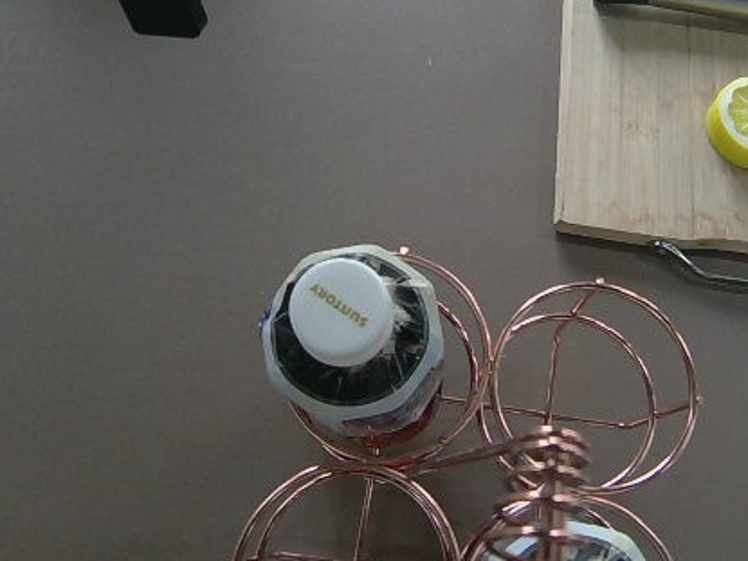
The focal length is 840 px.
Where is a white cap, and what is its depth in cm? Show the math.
Location: (343, 303)
Edges: (340, 258), (340, 367)
Size in pixels = 367 - 258 = 109 px
Real size ≈ 3.8 cm
Depth = focal length * real size / size in pixels = 840 * 3.8 / 109 = 29.3 cm
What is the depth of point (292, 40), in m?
0.550
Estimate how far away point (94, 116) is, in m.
0.507
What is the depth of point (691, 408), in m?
0.477
